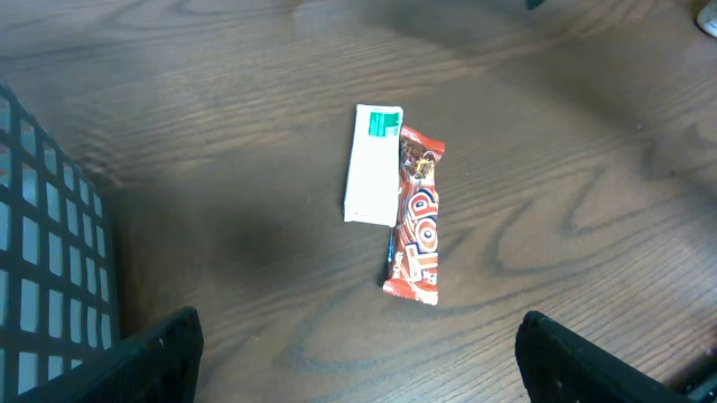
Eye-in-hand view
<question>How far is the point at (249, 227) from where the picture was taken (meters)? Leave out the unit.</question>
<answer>0.351</answer>
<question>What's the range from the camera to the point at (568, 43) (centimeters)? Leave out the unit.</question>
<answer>52.0</answer>
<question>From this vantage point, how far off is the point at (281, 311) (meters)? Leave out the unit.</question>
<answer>0.321</answer>
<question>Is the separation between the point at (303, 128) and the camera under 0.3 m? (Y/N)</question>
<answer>N</answer>
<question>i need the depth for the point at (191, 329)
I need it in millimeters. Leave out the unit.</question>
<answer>90</answer>
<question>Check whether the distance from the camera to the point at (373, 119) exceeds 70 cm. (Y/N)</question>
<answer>N</answer>
